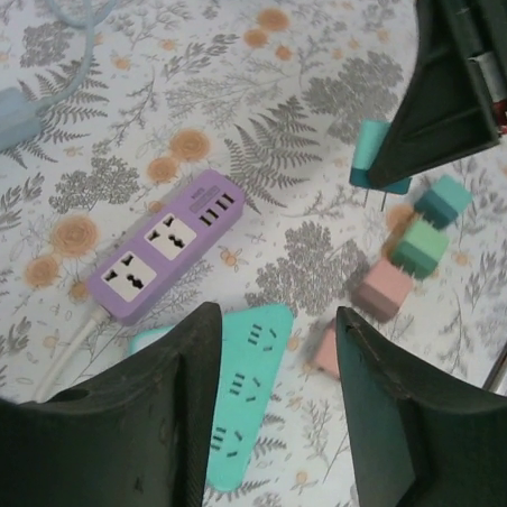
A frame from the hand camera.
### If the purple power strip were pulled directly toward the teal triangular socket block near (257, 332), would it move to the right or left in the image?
right

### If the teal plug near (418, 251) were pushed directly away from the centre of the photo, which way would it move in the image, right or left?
right

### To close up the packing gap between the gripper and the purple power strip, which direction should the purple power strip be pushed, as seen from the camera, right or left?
right

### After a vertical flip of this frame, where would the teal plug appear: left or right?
right

